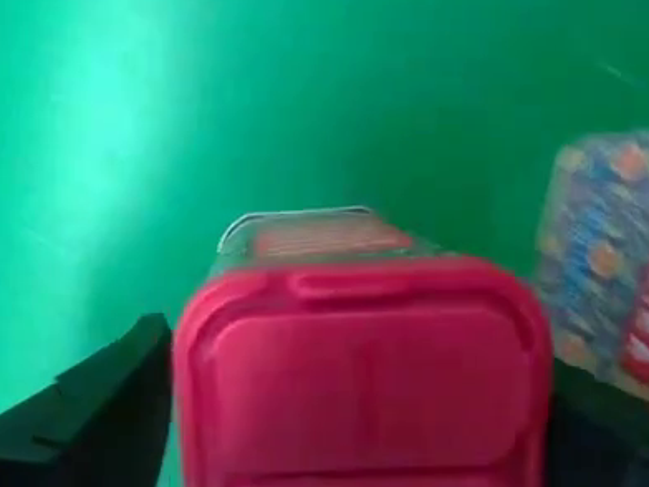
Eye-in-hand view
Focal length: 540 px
For the spot at pixel <331, 207> and the pink spice tin at <365, 380>, how much farther from the camera is the first (mm)?
Around 83mm deeper.
How far away from the viewer does the spot at pixel <164, 30> sit (mm)?
It's roughly 136mm from the lens.
Identify the one closer to the camera: the spot at pixel <192, 130> or the spot at pixel <370, 395>.
The spot at pixel <370, 395> is the nearer one.
Relative to the camera, is the spot at pixel <399, 395> farther off than the spot at pixel <643, 55>?
No
distance camera the spot at pixel <591, 86>
Answer in mm.
I'd estimate 153mm.
How far from the pink spice tin at <365, 380> is the spot at pixel <643, 55> (mm)?
They're about 134mm apart.
distance the spot at pixel <331, 207> and the spot at pixel <370, 395>
Answer in mm.
My estimate is 87mm.
